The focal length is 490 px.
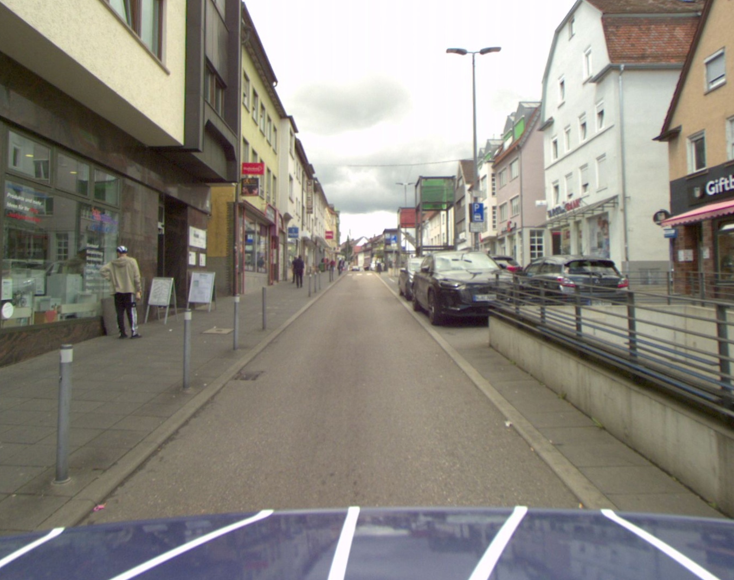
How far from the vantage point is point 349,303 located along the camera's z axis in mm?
17882

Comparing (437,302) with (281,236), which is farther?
(281,236)

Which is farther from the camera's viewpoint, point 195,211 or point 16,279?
point 195,211

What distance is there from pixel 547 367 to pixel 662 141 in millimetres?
18501

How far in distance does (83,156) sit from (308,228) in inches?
1393

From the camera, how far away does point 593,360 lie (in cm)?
462

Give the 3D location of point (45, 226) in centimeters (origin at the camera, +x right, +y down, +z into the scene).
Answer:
(-731, -145, 1094)

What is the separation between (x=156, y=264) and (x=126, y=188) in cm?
210

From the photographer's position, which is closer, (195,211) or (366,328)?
(366,328)

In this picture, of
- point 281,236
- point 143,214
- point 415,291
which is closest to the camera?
point 143,214

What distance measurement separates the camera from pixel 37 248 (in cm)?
1085

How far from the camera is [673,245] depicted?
1955 centimetres

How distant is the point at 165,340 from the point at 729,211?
15141 millimetres

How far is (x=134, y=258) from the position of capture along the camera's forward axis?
33.7ft

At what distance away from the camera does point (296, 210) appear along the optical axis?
35.0m

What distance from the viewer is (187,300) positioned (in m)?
13.4

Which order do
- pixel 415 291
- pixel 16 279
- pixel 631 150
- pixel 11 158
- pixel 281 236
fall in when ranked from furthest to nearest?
pixel 281 236, pixel 631 150, pixel 415 291, pixel 16 279, pixel 11 158

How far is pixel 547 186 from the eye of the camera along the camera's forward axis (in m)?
32.5

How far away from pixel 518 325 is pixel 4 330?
697cm

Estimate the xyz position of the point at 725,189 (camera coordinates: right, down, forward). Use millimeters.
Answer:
(11940, -3360, 16634)

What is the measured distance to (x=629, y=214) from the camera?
23347 millimetres

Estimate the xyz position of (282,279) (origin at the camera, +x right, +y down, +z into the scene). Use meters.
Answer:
(-5.22, -0.67, 29.92)

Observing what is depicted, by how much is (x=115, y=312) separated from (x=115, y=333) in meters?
0.37
